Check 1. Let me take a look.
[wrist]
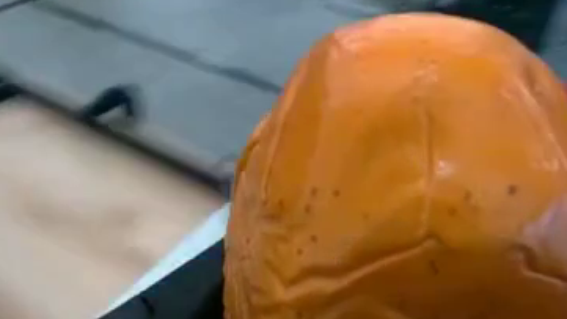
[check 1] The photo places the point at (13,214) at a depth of 0.5 m.
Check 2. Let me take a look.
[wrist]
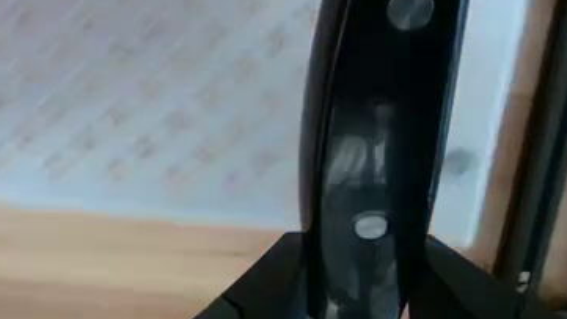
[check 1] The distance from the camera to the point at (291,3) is 3.1 m.
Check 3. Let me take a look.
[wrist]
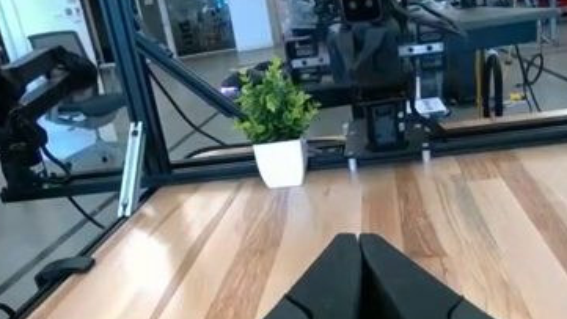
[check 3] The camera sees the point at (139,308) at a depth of 0.5 m.
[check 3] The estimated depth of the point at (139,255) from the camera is 0.6 m.
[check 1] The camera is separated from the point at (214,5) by 3.1 m.
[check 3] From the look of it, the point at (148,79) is 0.8 m from the camera.
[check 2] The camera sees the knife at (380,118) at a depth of 0.1 m.
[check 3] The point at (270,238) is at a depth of 0.6 m.
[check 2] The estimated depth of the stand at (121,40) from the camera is 0.3 m.
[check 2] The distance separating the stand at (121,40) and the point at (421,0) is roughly 0.2 m.
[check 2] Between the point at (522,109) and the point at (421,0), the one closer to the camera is the point at (421,0).
